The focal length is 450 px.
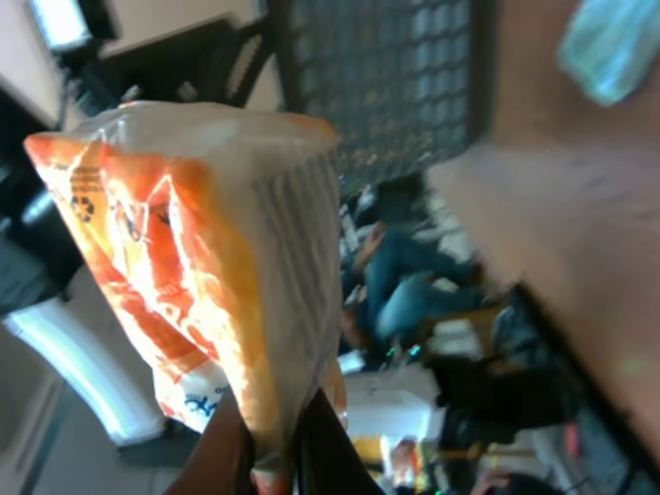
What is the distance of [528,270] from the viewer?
22.62 inches

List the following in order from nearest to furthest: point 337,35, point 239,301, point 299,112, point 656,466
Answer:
1. point 239,301
2. point 656,466
3. point 337,35
4. point 299,112

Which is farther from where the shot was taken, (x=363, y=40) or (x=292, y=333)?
(x=363, y=40)

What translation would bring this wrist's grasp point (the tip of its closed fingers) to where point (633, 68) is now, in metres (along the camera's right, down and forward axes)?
(0.221, -0.161, 0.237)

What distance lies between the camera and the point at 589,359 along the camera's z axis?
475 millimetres

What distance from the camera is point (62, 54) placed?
24.5 centimetres

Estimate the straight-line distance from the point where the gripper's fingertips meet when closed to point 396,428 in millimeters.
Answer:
422

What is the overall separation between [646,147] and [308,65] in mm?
344

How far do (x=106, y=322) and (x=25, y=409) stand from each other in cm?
285.8

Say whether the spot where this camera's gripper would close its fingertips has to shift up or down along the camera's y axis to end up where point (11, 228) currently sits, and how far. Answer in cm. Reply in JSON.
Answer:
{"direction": "up", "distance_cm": 4.7}

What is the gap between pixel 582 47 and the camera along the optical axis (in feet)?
1.17

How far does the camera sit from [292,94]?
0.54 metres

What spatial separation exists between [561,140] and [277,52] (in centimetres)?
31.7

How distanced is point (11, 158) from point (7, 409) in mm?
2935

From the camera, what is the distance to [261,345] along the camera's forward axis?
0.07 meters

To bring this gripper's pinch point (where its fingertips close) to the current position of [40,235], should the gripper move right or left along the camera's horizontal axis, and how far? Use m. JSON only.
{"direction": "left", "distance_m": 0.194}

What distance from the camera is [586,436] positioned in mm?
460

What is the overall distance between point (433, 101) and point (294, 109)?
7.15 inches

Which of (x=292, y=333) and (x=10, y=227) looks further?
(x=10, y=227)

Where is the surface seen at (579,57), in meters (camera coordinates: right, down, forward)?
(0.192, -0.147, 0.361)

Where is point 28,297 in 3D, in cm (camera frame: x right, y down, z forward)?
(-22.6, 3.8, 31.3)

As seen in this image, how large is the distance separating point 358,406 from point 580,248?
273mm

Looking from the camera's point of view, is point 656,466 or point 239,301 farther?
point 656,466

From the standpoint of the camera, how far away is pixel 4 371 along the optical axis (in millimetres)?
2499

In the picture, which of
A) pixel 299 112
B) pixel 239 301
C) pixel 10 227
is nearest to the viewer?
pixel 239 301

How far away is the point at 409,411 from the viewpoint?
1.552 feet

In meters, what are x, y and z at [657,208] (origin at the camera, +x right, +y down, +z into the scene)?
(0.244, -0.029, 0.355)
